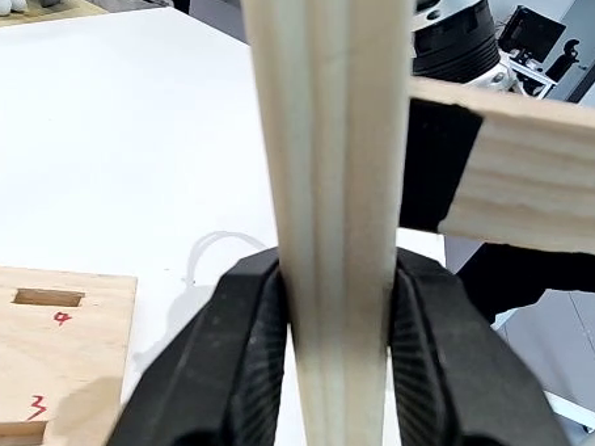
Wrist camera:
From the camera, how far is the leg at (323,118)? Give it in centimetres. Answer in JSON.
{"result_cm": 6.3}
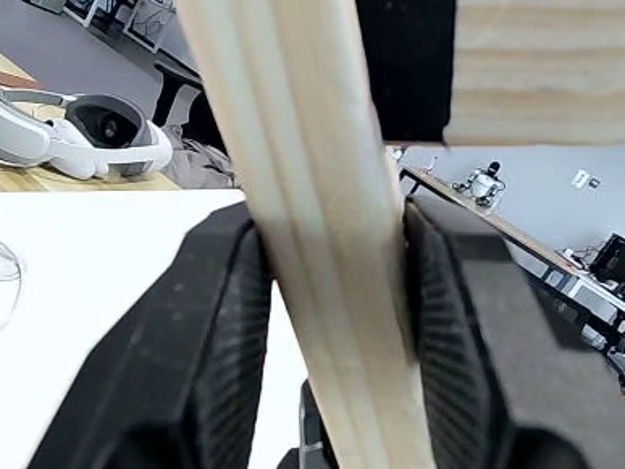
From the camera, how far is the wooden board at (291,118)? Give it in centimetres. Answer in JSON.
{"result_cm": 7.2}
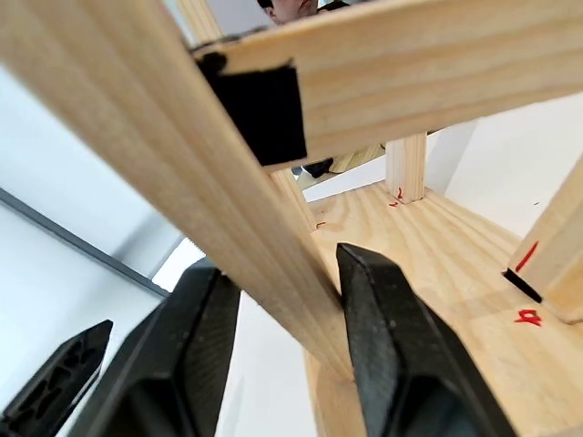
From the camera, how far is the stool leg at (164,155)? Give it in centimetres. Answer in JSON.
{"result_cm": 5.2}
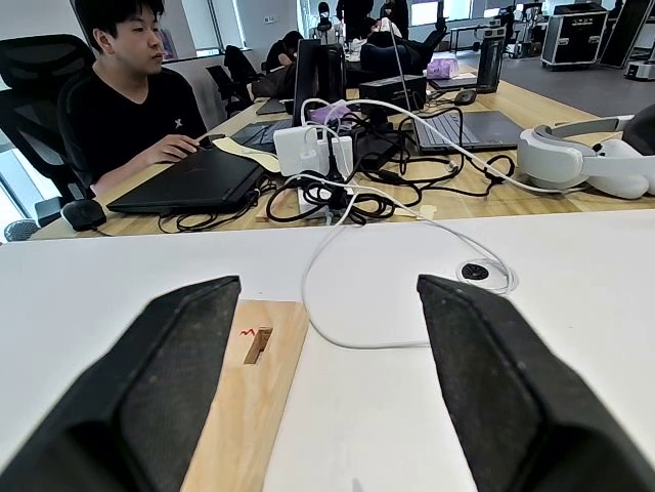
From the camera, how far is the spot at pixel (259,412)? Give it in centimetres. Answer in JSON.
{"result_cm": 22.0}
